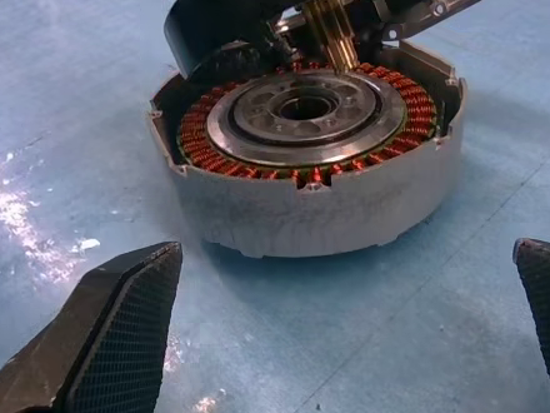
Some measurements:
Input: What depth does the camera see the motor housing near (314, 203) at?
Output: 4.6 in.
Input: How far does the camera sit from the point at (124, 371)?
Output: 2.9 in.
Input: Is the point at (66, 94) or the point at (408, 242) the nearer one?
Output: The point at (408, 242).
